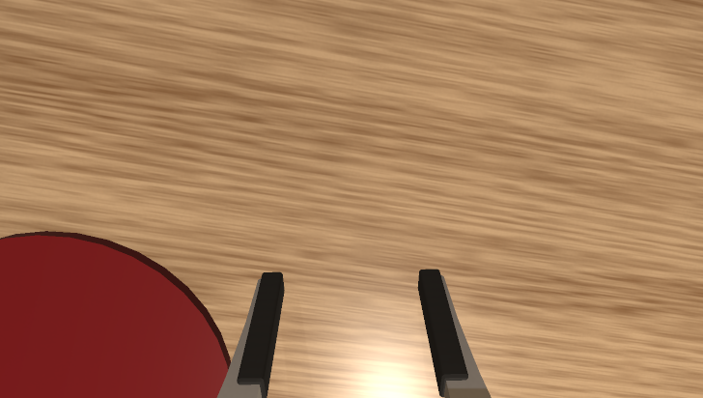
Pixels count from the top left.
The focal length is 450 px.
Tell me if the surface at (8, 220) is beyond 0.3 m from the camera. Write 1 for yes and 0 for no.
0

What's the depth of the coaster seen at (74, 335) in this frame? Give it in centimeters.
12.9 cm

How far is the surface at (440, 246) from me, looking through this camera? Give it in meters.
0.132 m

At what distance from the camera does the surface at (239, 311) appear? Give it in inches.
5.3 in

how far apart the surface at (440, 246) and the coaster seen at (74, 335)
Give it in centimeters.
10.9 cm

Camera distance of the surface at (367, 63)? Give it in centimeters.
12.0 cm

